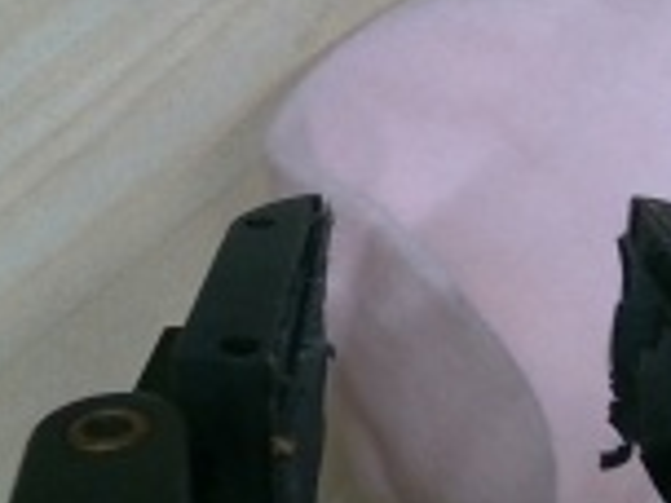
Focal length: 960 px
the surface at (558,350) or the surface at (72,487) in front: The surface at (72,487)
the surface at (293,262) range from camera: 0.087 meters
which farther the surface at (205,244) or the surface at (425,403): The surface at (205,244)
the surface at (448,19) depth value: 0.134 meters
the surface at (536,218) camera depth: 0.135 meters
